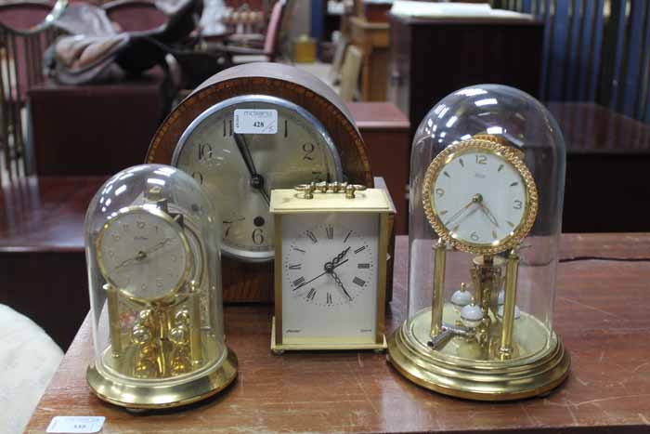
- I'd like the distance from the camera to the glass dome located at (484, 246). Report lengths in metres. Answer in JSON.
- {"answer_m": 1.101}
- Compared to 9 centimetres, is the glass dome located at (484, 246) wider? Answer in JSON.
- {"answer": true}
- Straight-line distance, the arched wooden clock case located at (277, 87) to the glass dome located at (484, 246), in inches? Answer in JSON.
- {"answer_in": 10.7}
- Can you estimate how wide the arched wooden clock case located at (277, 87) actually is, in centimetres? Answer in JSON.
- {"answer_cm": 24.7}
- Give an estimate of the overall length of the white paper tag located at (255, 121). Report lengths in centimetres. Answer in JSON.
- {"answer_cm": 4.3}
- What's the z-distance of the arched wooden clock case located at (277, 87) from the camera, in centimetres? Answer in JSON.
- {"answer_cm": 120.1}
